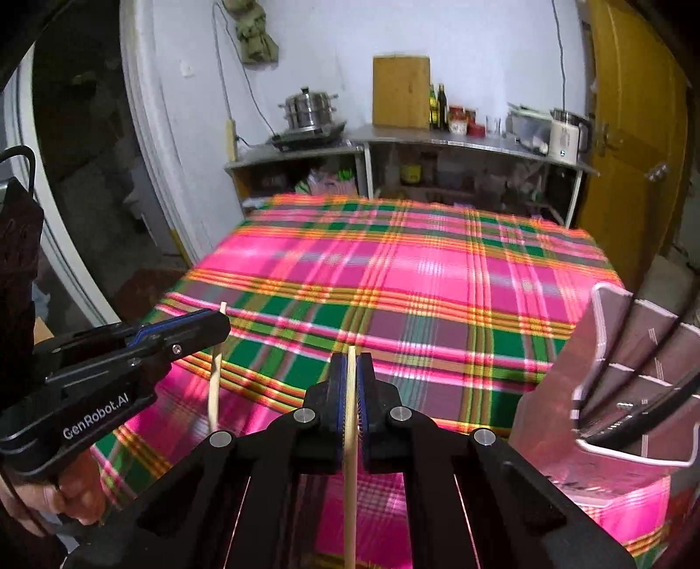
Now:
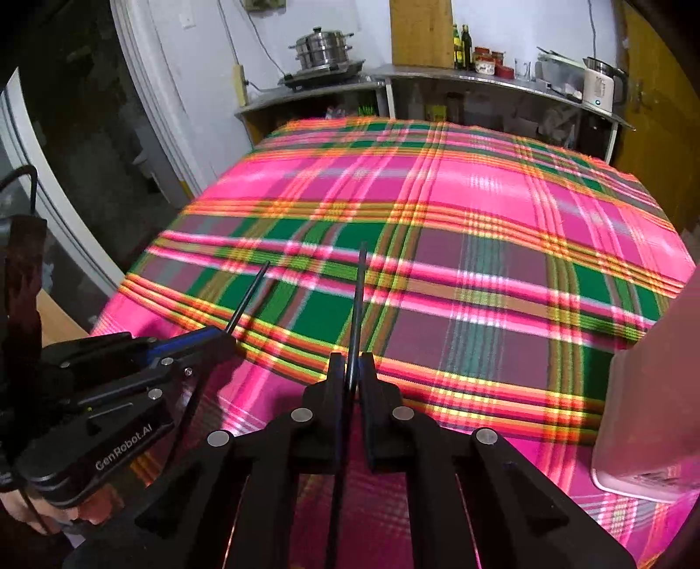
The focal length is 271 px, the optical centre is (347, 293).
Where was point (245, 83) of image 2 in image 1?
[236, 139]
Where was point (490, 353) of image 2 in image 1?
[416, 398]
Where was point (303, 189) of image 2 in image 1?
[289, 271]
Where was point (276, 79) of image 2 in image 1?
[265, 135]
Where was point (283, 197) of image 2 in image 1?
[273, 276]
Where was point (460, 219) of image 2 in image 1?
[404, 301]
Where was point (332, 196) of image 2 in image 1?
[311, 279]
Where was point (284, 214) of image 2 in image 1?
[274, 292]
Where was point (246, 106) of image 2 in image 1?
[236, 162]
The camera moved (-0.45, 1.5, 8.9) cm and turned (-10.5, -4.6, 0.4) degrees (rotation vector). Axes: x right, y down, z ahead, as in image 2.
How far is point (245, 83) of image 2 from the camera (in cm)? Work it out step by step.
Same point in image 1: (236, 139)
Lens distortion: too large to triangulate
Depth by eye ≈ 94.6 cm
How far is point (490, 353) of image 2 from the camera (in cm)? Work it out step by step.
Same point in image 1: (416, 398)
Lens distortion: too large to triangulate
Depth by eye ≈ 14.0 cm
